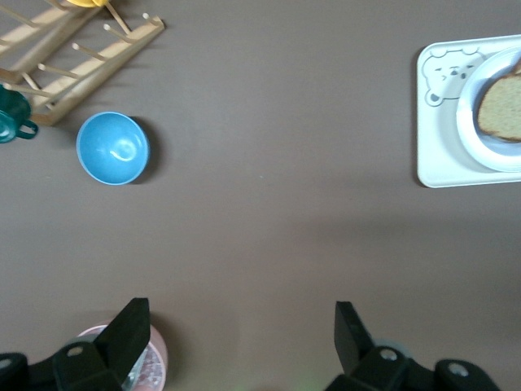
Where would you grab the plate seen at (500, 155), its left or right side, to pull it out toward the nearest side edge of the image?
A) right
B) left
A

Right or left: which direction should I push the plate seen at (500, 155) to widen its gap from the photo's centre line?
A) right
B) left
A

